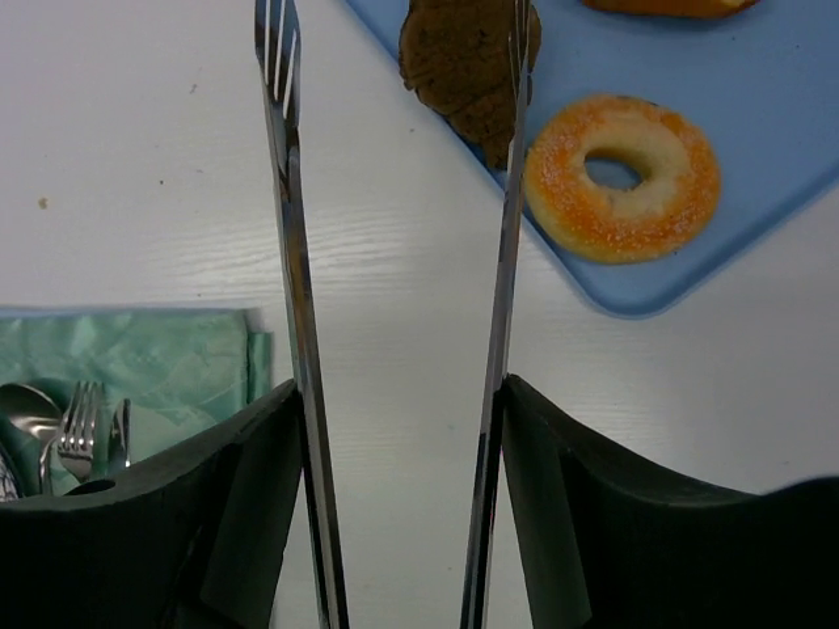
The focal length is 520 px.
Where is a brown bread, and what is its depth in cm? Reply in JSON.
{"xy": [459, 59], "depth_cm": 24.4}
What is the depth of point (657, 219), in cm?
25.2
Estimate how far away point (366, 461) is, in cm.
33.3
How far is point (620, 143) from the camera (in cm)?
25.5
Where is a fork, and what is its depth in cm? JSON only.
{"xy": [81, 426], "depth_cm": 35.6}
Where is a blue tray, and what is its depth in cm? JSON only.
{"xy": [760, 118], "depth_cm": 26.9}
